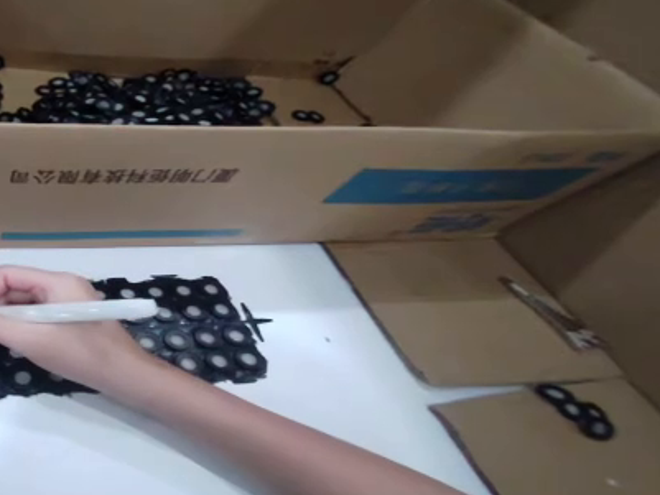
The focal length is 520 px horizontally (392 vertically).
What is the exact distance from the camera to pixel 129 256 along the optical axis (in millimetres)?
392

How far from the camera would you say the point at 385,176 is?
0.42 meters

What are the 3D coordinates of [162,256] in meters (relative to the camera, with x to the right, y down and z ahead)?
(-0.112, 0.008, 0.408)

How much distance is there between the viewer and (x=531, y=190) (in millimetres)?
515

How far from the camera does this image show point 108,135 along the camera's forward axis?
273mm

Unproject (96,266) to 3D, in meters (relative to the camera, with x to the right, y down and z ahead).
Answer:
(-0.152, 0.017, 0.369)

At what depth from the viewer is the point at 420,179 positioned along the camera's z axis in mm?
435

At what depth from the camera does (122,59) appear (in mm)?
517

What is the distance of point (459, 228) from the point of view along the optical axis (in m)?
0.56

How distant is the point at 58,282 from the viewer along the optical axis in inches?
10.35

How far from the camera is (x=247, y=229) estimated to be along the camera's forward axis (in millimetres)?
427

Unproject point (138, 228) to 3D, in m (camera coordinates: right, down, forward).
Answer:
(-0.119, -0.020, 0.368)
